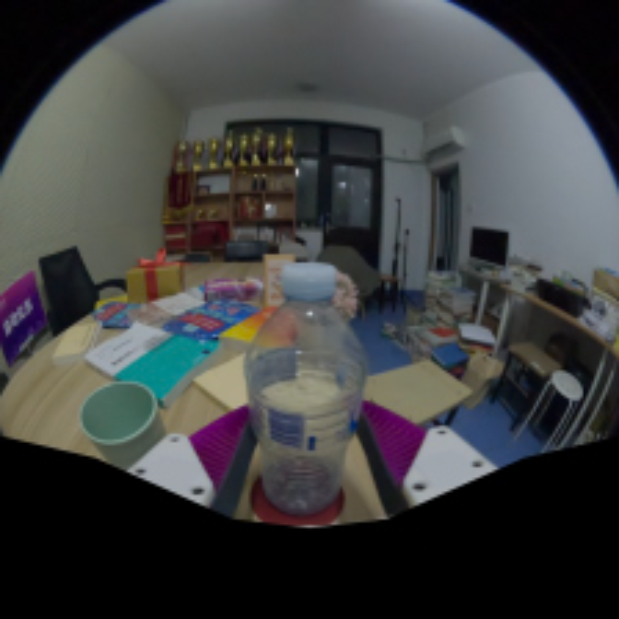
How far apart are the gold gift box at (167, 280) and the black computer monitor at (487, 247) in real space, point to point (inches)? Approx. 105.9 in.
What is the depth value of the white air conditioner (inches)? Approx. 78.3 in.
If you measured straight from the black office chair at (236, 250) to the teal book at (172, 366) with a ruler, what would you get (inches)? Approx. 82.0 in.
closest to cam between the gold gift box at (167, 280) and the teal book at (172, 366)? The teal book.
